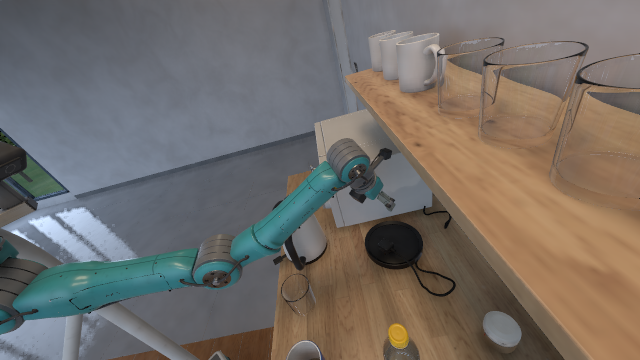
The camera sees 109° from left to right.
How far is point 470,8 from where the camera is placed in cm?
47.2

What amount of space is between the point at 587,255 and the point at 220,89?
159.52 inches

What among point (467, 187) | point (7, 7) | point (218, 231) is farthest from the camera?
point (7, 7)

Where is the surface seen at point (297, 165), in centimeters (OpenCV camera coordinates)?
(-32.1, -20.7, 330.0)

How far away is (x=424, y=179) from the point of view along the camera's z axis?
0.931ft

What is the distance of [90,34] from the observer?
10.048 feet

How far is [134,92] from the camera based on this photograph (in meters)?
3.48

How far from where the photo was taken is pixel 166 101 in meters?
3.58

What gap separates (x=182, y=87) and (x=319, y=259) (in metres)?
3.79

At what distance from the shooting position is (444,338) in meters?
0.53

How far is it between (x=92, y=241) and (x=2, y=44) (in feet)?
9.44

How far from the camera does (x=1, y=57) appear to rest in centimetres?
313.8

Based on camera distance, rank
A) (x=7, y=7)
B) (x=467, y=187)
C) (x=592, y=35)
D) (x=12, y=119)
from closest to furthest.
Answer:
(x=467, y=187), (x=592, y=35), (x=7, y=7), (x=12, y=119)

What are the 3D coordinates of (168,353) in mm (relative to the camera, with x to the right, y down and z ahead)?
(-681, 780, 1038)

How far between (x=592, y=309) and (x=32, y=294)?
2.705 ft

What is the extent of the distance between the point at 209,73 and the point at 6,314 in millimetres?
3620

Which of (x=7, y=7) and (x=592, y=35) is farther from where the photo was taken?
(x=7, y=7)

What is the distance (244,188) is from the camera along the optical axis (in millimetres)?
3150

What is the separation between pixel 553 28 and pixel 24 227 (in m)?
6.60

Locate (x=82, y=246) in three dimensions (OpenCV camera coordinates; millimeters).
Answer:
(-3076, 861, 2992)

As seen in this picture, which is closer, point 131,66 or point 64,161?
point 131,66

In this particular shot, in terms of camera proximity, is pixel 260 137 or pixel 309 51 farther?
pixel 260 137

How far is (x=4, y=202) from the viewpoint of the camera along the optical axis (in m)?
0.57
